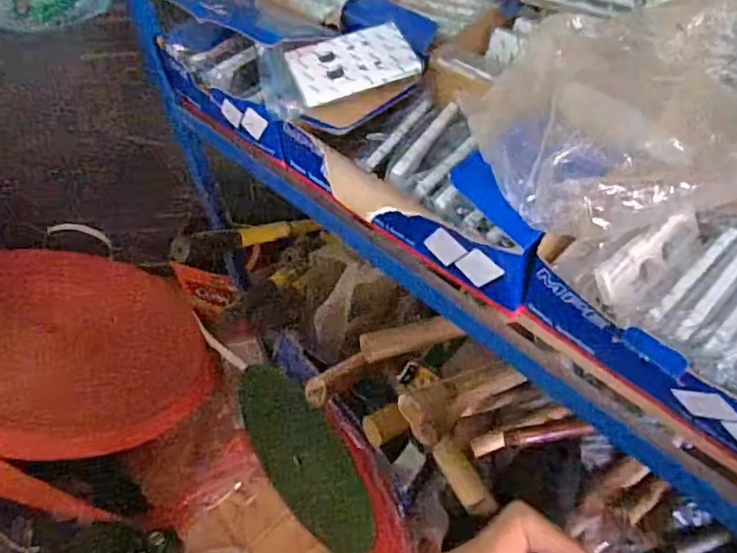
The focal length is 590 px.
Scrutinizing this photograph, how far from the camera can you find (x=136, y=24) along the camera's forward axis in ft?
2.138

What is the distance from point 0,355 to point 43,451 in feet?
0.611

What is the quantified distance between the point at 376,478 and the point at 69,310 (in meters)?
0.760

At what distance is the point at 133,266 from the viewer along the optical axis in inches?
55.46

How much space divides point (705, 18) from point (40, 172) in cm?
128.7

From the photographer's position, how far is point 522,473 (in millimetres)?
879

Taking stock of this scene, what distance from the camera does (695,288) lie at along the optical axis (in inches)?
16.76

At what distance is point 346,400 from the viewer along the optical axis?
88.4 centimetres

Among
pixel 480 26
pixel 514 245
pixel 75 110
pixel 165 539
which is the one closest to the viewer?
pixel 514 245

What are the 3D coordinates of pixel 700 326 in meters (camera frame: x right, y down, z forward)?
(0.223, 0.032, 0.404)

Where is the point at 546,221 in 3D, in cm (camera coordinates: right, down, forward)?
(12.0, -3.8, 39.8)

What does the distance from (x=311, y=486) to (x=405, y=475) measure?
32.8 centimetres

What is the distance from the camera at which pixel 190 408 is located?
127.1cm

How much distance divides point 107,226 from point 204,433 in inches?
20.14

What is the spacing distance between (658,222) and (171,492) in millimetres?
1030

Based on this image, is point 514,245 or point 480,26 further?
point 480,26

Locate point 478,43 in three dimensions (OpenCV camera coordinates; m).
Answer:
(0.127, -0.270, 0.663)

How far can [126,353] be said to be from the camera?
1.259m

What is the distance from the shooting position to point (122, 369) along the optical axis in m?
1.240

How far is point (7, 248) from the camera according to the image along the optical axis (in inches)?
52.64

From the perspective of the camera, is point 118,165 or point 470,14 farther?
point 118,165

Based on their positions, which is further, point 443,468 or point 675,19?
point 443,468

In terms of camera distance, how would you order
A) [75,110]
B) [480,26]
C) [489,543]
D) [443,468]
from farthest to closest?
[75,110] → [443,468] → [480,26] → [489,543]
